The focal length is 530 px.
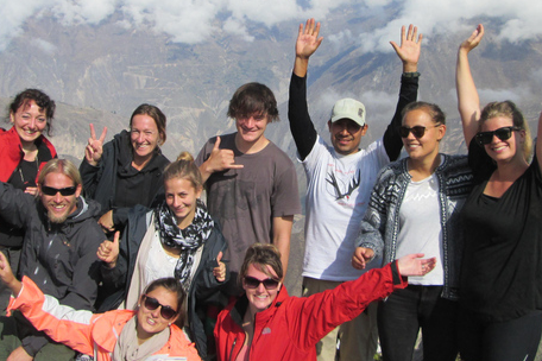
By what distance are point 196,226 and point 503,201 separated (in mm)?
2726

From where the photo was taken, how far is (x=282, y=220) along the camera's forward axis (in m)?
5.61

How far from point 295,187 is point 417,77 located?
5.63ft

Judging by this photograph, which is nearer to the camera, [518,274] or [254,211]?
[518,274]

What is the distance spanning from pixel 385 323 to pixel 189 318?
1.86 meters

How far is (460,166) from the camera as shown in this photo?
16.1ft

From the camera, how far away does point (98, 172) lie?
234 inches

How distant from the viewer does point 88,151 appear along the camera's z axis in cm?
595

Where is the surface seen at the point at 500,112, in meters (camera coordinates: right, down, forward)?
(1.93, -0.57, 4.42)

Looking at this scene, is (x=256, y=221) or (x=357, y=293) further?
(x=256, y=221)

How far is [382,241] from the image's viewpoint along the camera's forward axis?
5017 mm

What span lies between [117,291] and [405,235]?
2.90 meters

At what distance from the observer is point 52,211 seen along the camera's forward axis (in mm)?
5219

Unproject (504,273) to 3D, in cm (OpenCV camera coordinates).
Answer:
(189, 75, 428)

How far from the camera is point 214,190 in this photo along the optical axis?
18.7ft

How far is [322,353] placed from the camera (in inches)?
218

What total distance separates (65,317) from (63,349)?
30 cm

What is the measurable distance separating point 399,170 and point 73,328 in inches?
133

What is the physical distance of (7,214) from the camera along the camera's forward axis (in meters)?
5.35

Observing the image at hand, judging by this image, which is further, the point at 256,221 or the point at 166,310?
the point at 256,221

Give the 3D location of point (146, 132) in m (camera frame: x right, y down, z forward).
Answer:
(-1.36, -0.53, 5.82)
